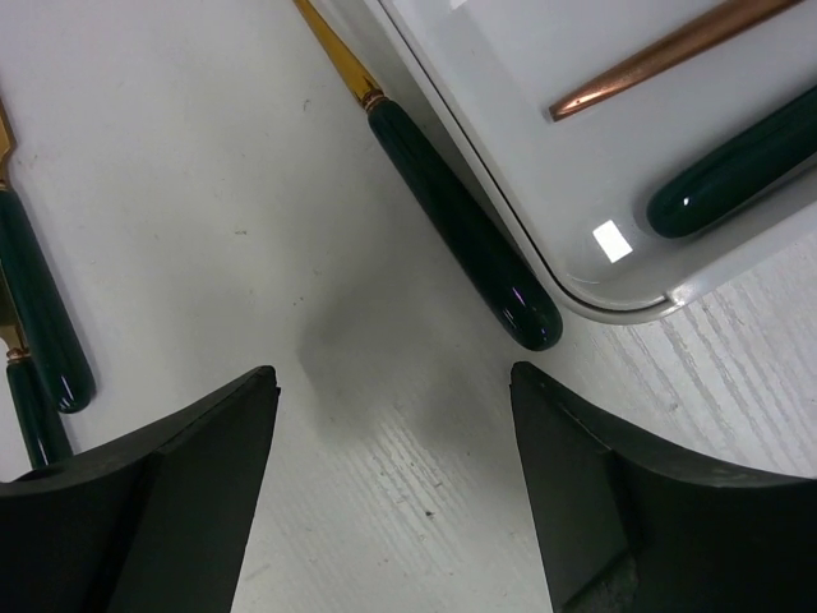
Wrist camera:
Relative to the gripper, how far over to the left or right is the dark green handle at pixel x=461, y=229? (Unit: cm) Reply in plain English.
Answer:
Best guess: 1.9 cm right.
How much approach distance remains between the fingertips and the dark green handle at pixel x=461, y=229? (Unit: cm) Reply in plain English.
Answer:
Something like 2.6 cm.
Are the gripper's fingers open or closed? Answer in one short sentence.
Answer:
The gripper's fingers are open.
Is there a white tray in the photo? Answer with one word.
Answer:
Yes
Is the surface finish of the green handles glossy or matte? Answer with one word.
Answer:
Glossy
